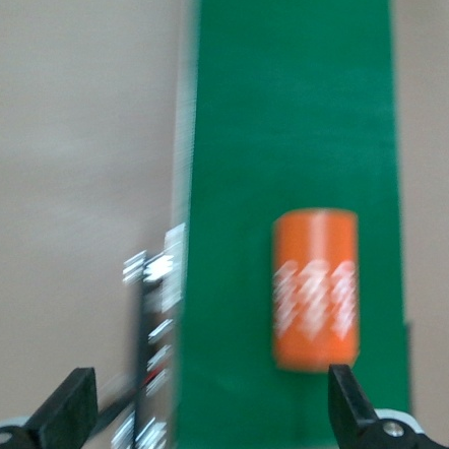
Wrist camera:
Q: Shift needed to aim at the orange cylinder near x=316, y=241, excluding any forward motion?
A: 5.4 cm to the right, then 4.8 cm up
